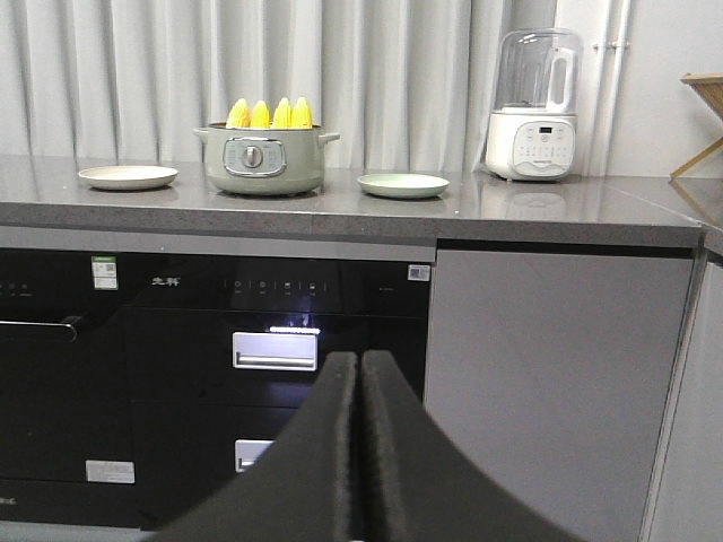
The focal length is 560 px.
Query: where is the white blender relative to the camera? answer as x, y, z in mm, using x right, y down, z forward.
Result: (413, -327, 1358)
